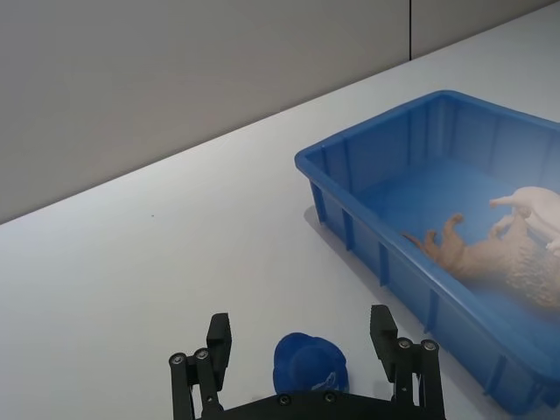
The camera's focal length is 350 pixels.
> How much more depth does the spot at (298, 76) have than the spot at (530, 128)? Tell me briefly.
It's 11.2 in deeper.
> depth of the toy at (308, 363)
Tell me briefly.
It's 7.5 in away.
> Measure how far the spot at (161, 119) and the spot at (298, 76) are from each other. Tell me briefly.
Roughly 8.8 in in a straight line.
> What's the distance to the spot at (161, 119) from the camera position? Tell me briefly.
19.6 in, roughly.
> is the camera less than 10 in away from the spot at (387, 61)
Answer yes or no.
no
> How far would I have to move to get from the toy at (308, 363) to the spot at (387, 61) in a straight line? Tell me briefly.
They're about 22.2 in apart.
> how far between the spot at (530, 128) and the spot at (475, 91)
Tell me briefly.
Estimated: 9.3 in.
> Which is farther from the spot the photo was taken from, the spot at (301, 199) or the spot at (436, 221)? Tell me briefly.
My answer is the spot at (301, 199).
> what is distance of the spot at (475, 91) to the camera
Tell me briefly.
The spot at (475, 91) sits about 18.6 in away.
